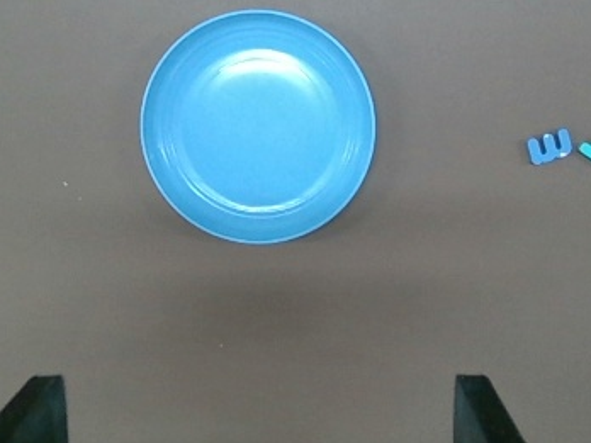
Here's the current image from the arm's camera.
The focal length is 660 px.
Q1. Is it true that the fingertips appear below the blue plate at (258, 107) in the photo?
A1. yes

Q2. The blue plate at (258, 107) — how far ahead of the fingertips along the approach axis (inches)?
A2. 16.1

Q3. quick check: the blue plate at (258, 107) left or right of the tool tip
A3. left

